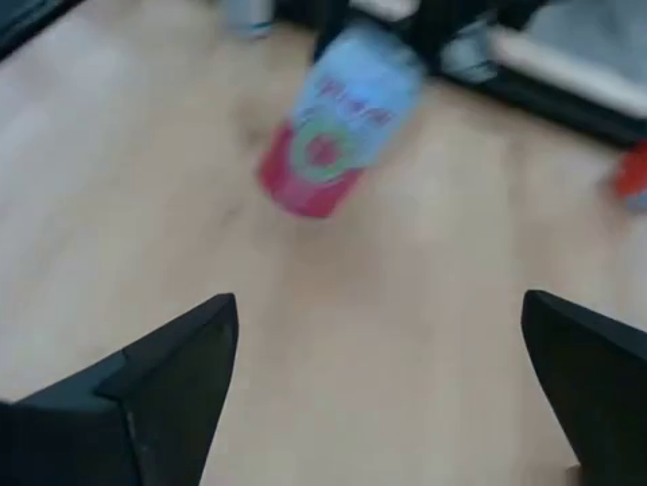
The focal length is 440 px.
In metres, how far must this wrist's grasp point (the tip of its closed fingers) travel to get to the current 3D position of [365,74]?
0.18

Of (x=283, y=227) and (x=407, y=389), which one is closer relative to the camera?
(x=407, y=389)

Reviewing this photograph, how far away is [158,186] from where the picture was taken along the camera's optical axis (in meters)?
0.34

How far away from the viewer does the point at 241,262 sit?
0.32 metres

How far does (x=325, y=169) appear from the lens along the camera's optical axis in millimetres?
292

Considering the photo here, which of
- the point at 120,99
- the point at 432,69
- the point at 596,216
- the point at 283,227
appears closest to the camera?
the point at 283,227

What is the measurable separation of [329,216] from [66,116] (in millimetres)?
225

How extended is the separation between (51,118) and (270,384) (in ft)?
0.89

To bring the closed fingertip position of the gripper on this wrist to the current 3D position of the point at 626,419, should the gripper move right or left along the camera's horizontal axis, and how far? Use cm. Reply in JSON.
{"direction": "right", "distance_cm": 3.8}

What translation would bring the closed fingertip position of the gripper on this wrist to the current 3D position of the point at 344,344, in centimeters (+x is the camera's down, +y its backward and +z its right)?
(5.2, -19.2, 0.1)

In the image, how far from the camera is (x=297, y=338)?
0.972ft

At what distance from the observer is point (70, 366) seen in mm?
254

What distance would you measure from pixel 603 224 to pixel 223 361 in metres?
0.46

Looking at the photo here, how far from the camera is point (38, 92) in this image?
14.20 inches

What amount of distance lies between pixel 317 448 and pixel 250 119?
28.0cm

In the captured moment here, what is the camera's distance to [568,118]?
51.5cm

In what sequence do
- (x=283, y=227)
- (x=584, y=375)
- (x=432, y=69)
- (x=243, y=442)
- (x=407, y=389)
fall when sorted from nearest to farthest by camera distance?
(x=584, y=375), (x=243, y=442), (x=407, y=389), (x=283, y=227), (x=432, y=69)

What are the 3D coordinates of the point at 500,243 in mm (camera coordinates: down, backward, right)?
(1, -390, 159)

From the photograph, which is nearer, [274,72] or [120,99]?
[120,99]

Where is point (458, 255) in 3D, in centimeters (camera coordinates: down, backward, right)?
(1.1, -37.0, 11.5)

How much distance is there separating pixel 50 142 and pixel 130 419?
343 millimetres

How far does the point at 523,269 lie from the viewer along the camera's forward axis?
380mm

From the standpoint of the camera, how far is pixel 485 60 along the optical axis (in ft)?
1.68

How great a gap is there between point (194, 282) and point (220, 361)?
21.6 cm

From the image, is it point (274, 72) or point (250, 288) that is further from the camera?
point (274, 72)

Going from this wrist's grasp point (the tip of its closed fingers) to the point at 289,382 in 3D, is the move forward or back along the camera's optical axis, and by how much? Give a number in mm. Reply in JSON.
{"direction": "forward", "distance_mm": 169}

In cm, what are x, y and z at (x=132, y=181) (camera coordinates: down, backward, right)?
(-4.6, -33.4, -14.4)
